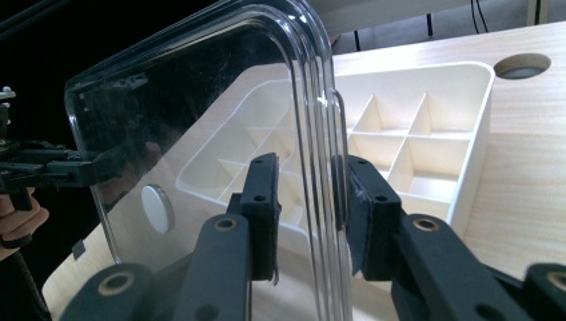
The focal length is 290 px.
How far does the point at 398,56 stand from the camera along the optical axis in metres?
0.451

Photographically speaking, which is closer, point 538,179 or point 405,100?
point 538,179

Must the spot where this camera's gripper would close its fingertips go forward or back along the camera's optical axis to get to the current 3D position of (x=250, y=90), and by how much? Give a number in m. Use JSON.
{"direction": "forward", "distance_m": 0.041}

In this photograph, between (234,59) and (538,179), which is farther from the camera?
(538,179)

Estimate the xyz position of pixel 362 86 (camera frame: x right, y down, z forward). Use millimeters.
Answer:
(90, -84, 328)

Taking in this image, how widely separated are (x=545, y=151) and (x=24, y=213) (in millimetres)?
506

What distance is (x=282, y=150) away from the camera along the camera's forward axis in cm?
16.0

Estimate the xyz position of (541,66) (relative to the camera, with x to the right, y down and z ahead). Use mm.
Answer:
(290, -105, 324)

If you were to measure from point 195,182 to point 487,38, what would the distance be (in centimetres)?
41.8

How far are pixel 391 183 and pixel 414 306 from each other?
0.196m

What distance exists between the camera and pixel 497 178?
0.249 metres

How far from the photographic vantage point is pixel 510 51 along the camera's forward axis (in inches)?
13.63

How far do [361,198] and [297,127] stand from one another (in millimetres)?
29

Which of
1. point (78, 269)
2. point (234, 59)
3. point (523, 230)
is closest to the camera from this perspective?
point (234, 59)

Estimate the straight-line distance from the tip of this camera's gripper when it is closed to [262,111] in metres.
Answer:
0.059

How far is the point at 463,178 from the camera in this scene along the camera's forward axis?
0.605ft

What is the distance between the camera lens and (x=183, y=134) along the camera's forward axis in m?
0.202

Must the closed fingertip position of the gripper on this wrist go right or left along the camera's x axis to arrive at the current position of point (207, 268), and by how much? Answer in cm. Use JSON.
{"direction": "left", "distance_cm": 2.3}

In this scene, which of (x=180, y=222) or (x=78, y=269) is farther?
(x=78, y=269)

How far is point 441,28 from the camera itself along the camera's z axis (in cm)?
160.8

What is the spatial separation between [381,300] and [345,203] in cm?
17.3

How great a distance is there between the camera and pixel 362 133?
29.0cm

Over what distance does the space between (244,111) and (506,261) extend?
0.211 meters

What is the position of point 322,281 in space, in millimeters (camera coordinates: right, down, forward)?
(13, 41, 98)

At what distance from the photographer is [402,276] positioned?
0.070m

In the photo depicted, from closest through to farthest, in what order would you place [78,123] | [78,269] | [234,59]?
[234,59] < [78,123] < [78,269]

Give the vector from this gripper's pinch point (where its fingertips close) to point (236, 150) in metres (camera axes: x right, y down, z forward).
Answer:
(-0.037, -0.012, 0.066)
